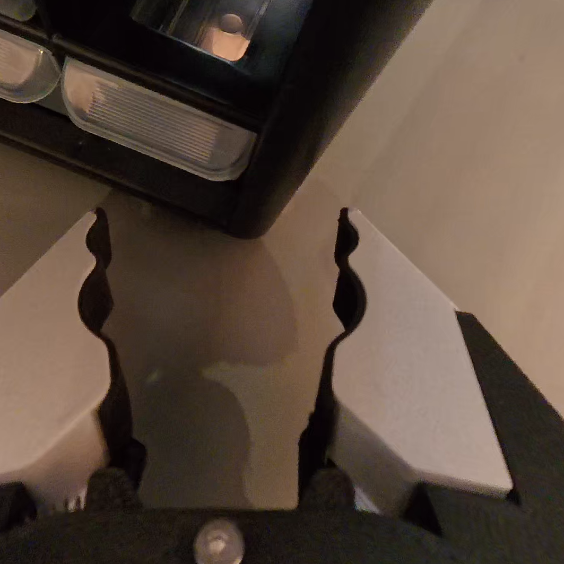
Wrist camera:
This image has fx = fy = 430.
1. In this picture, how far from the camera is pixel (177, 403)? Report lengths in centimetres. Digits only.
15.1
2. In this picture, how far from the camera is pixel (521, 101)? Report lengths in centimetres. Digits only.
21.3
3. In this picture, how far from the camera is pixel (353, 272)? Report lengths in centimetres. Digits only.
10.4
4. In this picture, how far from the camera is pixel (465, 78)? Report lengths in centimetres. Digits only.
20.8
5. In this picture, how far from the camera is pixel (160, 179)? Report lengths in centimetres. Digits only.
14.2
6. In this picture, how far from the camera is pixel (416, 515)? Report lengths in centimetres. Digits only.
6.9
